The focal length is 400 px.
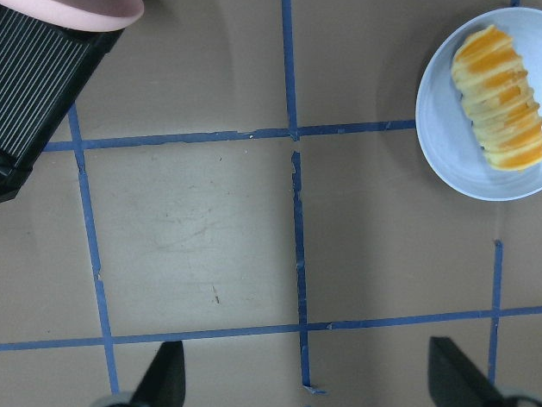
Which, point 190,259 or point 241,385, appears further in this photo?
point 241,385

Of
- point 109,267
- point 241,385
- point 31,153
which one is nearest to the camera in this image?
point 31,153

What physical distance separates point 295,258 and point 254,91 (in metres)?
0.20

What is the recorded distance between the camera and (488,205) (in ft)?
1.55

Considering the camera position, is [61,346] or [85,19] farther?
[61,346]

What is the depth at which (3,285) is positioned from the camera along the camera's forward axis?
0.47m

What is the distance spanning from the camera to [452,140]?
0.45m

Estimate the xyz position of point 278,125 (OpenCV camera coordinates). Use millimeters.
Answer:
(9, -87, 447)

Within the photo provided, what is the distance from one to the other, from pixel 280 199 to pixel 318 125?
0.309 feet

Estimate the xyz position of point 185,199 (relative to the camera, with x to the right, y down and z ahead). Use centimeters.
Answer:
(-9.8, -0.4, 46.1)

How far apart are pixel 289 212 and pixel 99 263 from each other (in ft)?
0.76

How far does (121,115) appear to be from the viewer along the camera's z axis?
43.9 cm

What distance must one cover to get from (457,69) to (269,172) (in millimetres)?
225

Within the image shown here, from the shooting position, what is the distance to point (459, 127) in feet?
1.47

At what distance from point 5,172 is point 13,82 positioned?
0.306 feet

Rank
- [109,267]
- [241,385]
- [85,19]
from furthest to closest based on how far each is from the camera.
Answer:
1. [241,385]
2. [109,267]
3. [85,19]

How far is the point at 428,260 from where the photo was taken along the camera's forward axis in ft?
1.59

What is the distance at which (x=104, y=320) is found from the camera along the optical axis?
48.7 centimetres

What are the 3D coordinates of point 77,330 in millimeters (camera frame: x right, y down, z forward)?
(-238, 156, 489)

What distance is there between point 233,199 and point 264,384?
24.3 cm

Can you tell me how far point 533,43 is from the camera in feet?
1.41

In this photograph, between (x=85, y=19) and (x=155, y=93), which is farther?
(x=155, y=93)

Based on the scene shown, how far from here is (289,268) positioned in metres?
0.48
